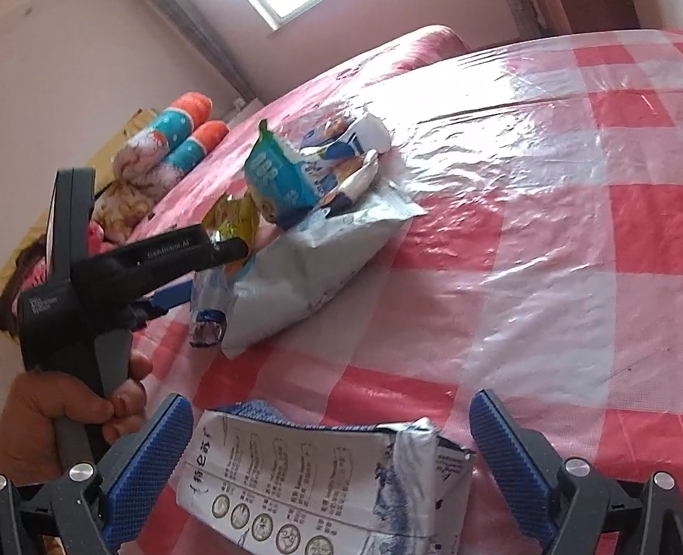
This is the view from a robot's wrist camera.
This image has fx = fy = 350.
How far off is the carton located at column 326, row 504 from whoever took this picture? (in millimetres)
94
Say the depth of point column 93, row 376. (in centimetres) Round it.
16
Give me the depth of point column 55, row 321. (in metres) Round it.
0.13
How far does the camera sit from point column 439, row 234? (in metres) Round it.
0.19
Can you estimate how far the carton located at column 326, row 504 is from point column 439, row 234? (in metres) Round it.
0.14
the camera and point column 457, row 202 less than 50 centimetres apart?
Yes.
